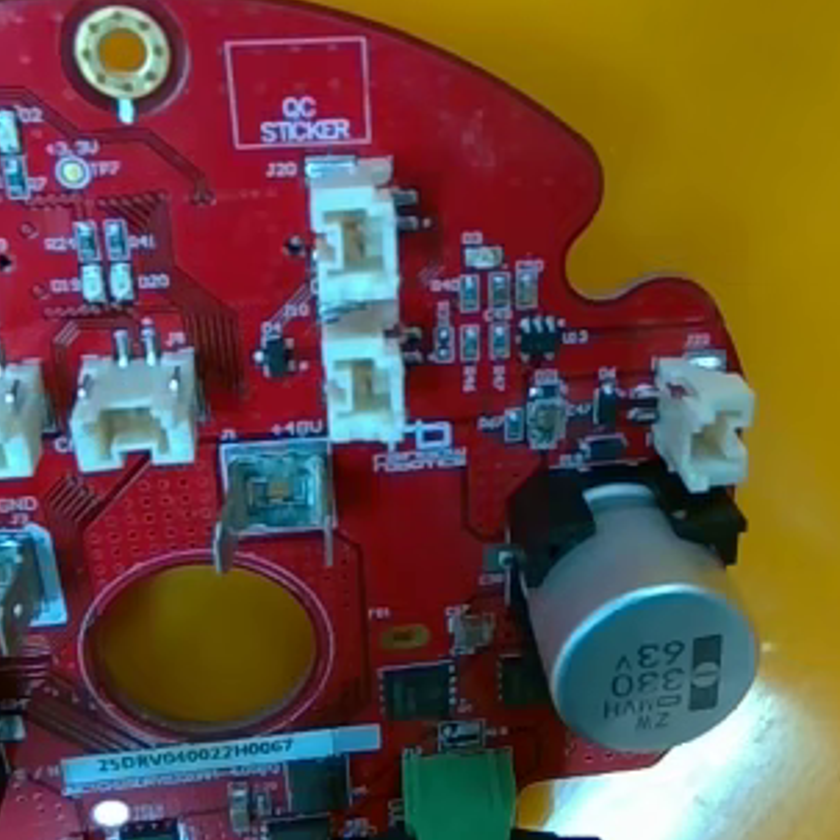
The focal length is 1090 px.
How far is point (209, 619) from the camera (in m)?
0.097
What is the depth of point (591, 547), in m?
0.090
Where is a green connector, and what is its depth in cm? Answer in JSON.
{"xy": [461, 821], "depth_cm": 9.8}
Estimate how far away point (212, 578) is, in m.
0.095
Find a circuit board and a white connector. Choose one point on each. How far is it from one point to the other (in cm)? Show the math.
Circuit board: pixel (76, 298), depth ≈ 8.3 cm
White connector: pixel (700, 422), depth ≈ 8.9 cm
Difference in the image plane ≈ 5.0 cm
Depth difference = 8.9 - 8.3 = 0.6 cm
Straight-line distance = √(difference in the image plane² + depth difference²) = √(5.0² + 0.6²) = 5.0 cm
